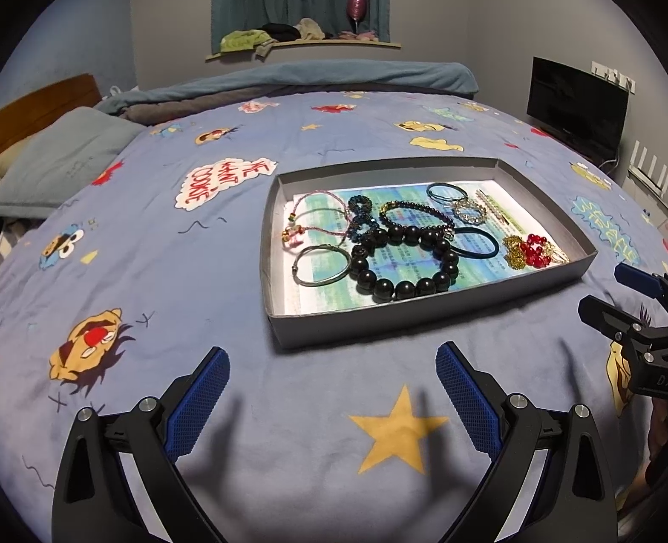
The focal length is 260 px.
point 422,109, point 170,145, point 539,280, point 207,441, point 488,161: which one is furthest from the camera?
point 422,109

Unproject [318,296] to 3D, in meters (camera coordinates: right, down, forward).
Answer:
(-0.011, 0.017, 0.187)

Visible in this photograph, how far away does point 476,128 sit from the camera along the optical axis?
1.739ft

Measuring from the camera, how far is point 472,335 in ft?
0.50

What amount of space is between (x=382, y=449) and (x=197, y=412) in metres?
0.09

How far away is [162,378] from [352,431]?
0.12 metres

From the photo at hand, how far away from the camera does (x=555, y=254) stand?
7.73 inches

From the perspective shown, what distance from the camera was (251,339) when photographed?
16.5 centimetres

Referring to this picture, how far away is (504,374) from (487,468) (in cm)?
6.0

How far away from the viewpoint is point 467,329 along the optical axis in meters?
0.16

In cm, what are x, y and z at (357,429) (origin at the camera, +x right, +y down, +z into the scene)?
(1.2, 8.4, 12.1)

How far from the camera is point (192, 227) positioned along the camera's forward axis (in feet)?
0.85

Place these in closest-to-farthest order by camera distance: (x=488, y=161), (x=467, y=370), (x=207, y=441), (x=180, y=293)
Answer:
(x=467, y=370) < (x=207, y=441) < (x=180, y=293) < (x=488, y=161)

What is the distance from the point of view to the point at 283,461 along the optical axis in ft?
0.35

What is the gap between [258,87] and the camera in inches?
33.79

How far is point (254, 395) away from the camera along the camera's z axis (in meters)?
0.14

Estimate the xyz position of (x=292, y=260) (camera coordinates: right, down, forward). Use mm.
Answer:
(-34, -9, 214)

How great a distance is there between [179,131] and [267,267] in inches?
29.48

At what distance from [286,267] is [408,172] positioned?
0.19 meters

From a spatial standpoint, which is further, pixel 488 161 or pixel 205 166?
pixel 205 166

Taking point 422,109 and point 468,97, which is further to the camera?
point 468,97

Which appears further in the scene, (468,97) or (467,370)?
(468,97)

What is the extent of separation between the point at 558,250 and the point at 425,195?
16.5cm
